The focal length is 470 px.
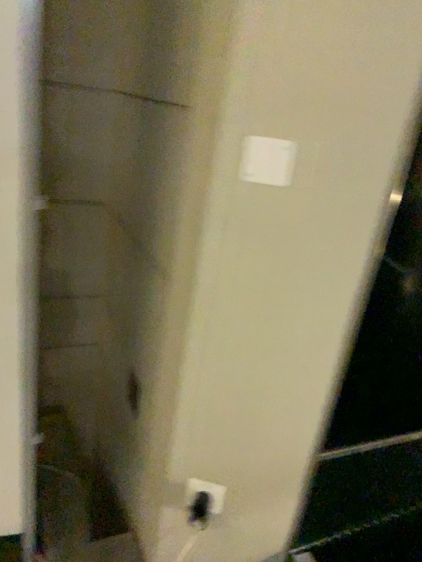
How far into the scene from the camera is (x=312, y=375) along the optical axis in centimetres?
105

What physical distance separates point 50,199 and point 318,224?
2.61 ft

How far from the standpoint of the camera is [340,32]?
2.61 feet

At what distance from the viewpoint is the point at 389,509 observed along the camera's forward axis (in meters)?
1.40

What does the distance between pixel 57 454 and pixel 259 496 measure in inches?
29.7

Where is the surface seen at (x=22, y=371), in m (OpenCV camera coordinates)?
(-0.46, 0.23, 1.13)

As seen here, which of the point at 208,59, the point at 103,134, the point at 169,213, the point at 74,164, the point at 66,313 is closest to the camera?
the point at 208,59

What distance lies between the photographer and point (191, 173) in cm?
99

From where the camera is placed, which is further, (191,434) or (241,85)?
(191,434)

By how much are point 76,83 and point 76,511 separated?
128 cm

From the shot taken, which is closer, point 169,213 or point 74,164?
point 169,213

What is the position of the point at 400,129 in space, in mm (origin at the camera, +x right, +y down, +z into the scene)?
(358, -275, 878)

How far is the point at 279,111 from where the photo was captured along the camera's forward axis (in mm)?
849

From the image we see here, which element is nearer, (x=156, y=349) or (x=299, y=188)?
(x=299, y=188)

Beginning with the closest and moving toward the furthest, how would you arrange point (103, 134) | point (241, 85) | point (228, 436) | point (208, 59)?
point (241, 85) → point (208, 59) → point (228, 436) → point (103, 134)

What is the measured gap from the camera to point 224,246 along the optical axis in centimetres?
96

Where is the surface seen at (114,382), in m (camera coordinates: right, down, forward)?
(-0.36, 0.40, 1.75)

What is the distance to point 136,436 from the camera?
1.15 meters

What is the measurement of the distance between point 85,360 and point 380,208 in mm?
1286

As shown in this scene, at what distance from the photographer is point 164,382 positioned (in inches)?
42.3

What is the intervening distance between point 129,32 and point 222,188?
0.52 metres

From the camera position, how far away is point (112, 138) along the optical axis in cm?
142

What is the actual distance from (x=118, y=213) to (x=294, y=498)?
3.24ft
